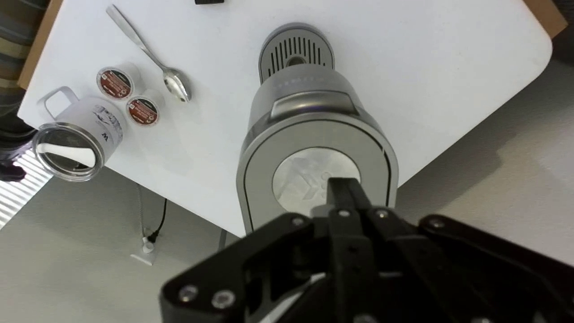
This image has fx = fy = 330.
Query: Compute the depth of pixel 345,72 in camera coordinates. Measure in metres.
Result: 0.497m.
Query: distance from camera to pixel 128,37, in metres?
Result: 0.465m.
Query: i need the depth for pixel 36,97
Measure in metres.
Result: 0.515m.
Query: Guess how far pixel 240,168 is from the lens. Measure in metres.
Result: 0.231m.
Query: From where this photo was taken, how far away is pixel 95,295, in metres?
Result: 0.821m.
